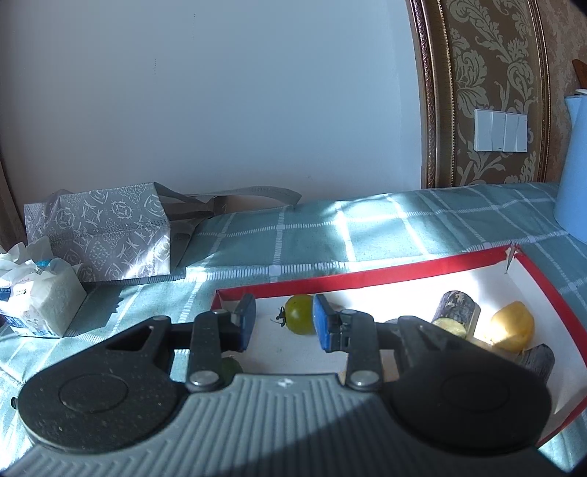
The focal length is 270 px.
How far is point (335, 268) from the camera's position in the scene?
0.962ft

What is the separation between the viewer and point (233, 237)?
39.3 cm

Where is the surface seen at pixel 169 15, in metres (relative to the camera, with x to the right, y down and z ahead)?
(-0.248, -0.470, 0.411)

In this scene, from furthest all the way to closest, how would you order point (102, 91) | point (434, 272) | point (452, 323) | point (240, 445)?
point (102, 91)
point (434, 272)
point (452, 323)
point (240, 445)

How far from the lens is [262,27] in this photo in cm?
43.2

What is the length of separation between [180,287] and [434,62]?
549 mm

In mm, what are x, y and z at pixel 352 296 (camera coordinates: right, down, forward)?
(62, 58, 239)

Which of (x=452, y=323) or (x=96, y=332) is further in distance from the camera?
(x=96, y=332)

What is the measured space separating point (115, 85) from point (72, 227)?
39.6cm

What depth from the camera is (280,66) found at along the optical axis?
0.472m

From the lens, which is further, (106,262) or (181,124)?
(181,124)

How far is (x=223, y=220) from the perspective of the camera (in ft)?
1.484

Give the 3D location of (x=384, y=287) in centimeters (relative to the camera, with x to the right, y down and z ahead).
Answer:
(9.3, 5.1, 23.9)

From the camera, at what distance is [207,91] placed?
0.501 meters

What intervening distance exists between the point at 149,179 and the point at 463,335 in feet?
2.190

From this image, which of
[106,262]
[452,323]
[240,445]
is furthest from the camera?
[106,262]

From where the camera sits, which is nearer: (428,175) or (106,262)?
(106,262)

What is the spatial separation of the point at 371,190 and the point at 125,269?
50.8 centimetres

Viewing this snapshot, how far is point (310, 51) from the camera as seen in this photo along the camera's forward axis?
0.454 metres

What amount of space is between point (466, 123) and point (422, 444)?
579 millimetres

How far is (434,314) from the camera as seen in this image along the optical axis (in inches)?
8.10

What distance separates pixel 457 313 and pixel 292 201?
0.320 meters

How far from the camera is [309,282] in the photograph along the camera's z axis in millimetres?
244
